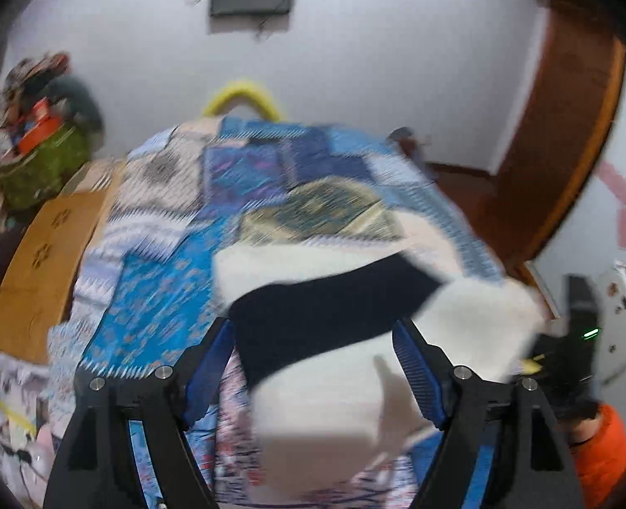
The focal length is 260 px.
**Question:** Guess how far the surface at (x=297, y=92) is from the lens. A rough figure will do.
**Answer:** 1202 mm.

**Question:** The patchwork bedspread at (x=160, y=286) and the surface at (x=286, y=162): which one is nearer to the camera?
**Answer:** The patchwork bedspread at (x=160, y=286).

